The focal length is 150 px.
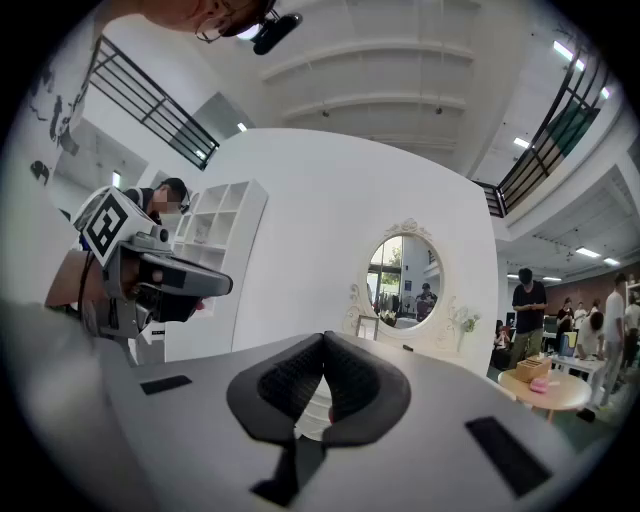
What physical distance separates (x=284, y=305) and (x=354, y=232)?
0.730 metres

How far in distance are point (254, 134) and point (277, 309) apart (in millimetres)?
2616

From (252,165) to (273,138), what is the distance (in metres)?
0.514

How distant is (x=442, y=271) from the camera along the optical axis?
777 mm

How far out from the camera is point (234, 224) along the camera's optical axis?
1.065 meters

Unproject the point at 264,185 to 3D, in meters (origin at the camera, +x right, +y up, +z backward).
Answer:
(-0.612, 0.753, -1.435)

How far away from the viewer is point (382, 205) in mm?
1031

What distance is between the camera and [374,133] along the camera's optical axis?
3.243 metres

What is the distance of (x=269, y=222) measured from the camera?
1.282 metres

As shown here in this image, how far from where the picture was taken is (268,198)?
1.363 metres

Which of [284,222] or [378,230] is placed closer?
[378,230]

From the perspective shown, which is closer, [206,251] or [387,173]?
[387,173]

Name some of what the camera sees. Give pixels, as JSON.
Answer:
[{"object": "oval mirror", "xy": [403, 281]}, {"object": "high beamed ceiling", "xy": [401, 70]}]

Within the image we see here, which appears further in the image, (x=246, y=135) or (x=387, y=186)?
(x=246, y=135)

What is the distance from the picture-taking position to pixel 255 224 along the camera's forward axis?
1284mm

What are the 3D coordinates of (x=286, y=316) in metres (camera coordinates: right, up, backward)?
(-0.263, -0.427, -1.030)

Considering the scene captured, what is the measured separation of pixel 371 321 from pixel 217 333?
3.731ft

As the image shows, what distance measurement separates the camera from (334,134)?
1389 millimetres
